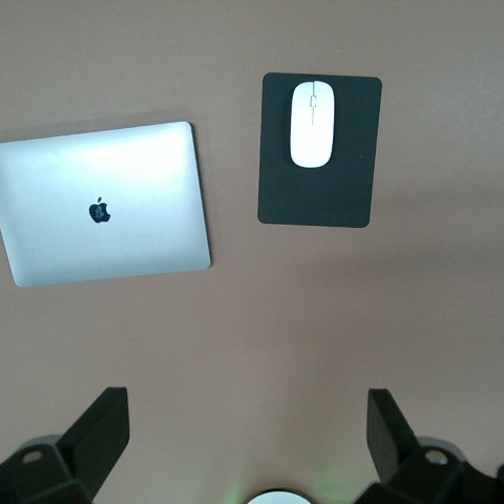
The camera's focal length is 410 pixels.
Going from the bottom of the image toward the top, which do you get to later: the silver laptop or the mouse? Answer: the mouse
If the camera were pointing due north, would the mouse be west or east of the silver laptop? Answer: east
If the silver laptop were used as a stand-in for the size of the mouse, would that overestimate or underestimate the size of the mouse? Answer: overestimate
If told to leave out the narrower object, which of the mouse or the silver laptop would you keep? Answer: the silver laptop
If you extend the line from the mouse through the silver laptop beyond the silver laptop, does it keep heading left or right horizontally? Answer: left
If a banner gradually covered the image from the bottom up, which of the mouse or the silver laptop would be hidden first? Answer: the silver laptop
